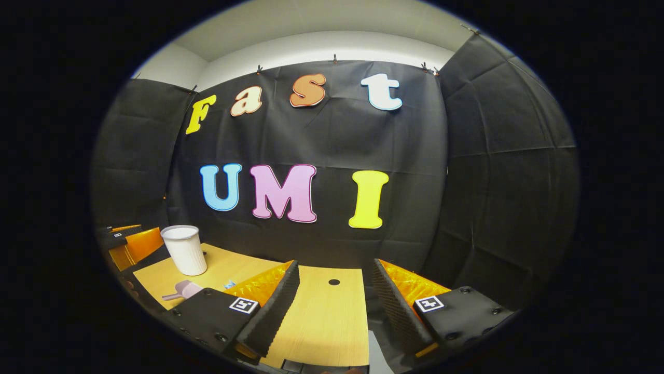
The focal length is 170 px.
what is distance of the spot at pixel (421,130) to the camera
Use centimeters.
Approximately 74.8 cm
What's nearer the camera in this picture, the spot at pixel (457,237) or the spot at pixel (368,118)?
The spot at pixel (457,237)
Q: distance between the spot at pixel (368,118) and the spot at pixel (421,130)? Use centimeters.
Approximately 30.0 cm
